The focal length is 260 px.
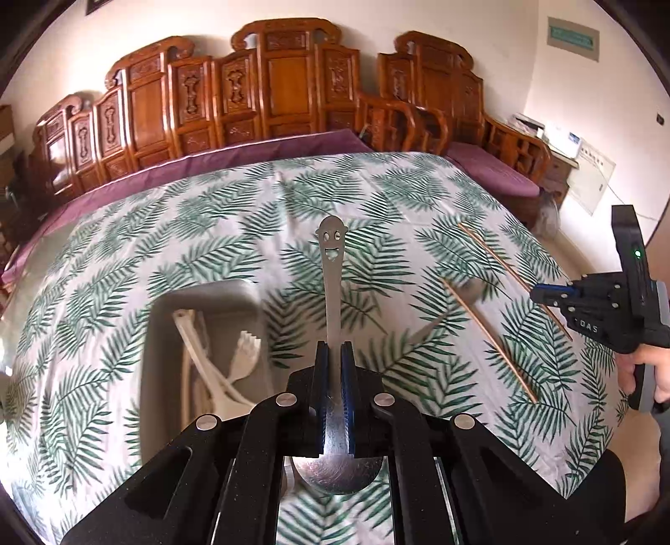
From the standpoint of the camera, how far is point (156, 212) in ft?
1.424

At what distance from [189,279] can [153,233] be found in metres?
0.176

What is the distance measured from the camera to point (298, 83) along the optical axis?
927 mm

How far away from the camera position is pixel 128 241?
37.3 centimetres

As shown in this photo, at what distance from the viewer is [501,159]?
1106 millimetres

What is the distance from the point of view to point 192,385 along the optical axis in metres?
0.214

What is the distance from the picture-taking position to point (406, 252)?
1.194ft

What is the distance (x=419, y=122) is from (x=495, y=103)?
47.08 inches

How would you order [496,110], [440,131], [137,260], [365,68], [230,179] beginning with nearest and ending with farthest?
[137,260], [230,179], [440,131], [365,68], [496,110]

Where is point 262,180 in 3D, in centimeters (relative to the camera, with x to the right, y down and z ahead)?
(-15.5, -22.4, 50.5)

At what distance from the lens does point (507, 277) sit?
1.122 feet

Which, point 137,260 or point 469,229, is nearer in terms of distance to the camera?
point 137,260

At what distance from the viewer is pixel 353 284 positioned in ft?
1.050

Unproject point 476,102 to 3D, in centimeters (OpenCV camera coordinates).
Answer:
(86.0, -110.8, 109.6)

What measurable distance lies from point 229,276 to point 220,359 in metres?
0.121

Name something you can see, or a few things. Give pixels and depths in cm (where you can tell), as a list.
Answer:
- metal spoon (333,294)
- grey utensil tray (201,302): 24.9 cm
- palm-leaf tablecloth (126,268): 32.5 cm

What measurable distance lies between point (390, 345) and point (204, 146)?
1.239 m

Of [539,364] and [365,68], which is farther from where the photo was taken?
[365,68]
